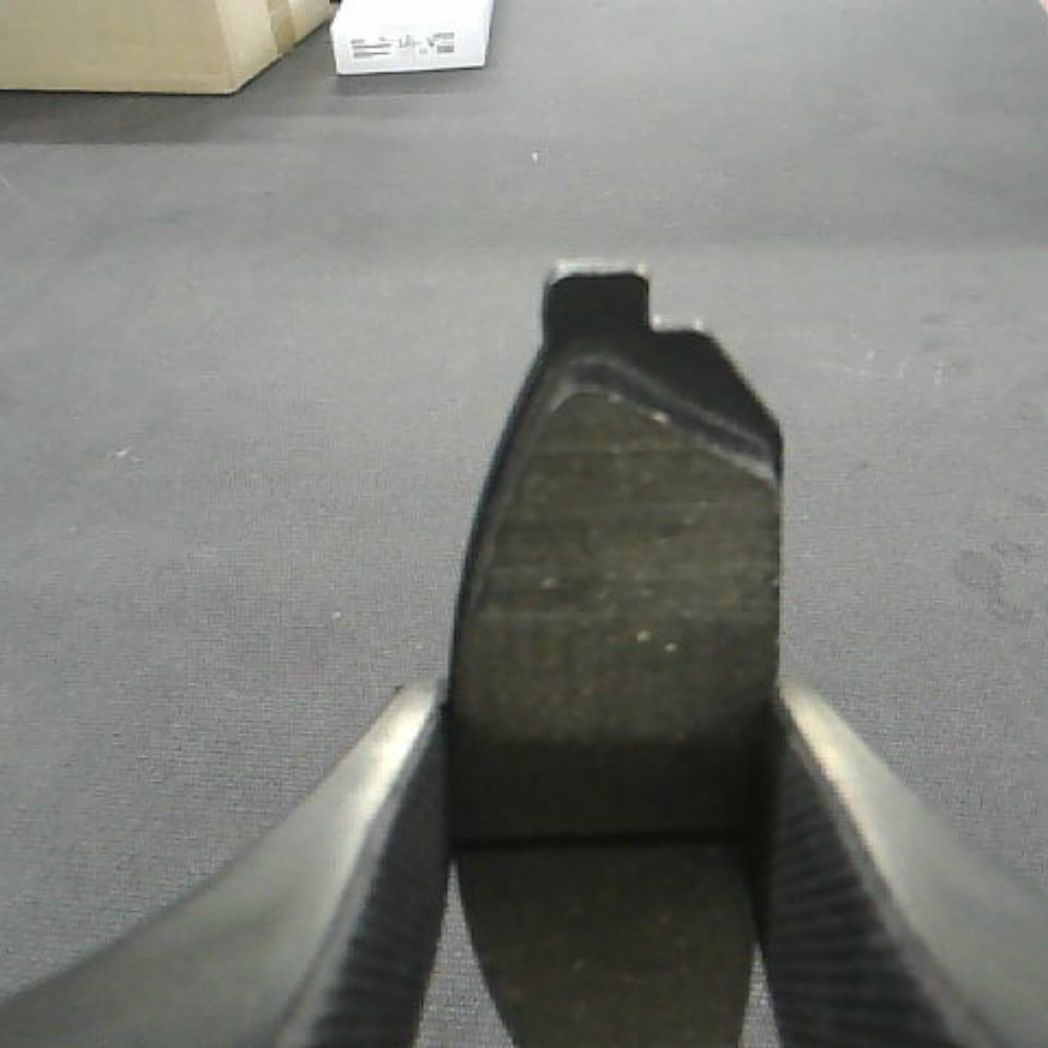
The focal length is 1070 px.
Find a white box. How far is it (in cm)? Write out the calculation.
Location: (376, 33)
Opposite edges: (332, 37), (487, 37)
Size in pixels = 487 - 332 = 155 px
Real size: about 13.9 cm
Depth = focal length * real size / size in pixels = 1070 * 13.9 / 155 = 96.0 cm
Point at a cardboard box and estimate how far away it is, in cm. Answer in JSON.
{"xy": [38, 44], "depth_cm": 96.3}
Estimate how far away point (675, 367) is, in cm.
11.3
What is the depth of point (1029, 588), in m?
0.44
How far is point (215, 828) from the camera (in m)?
0.37
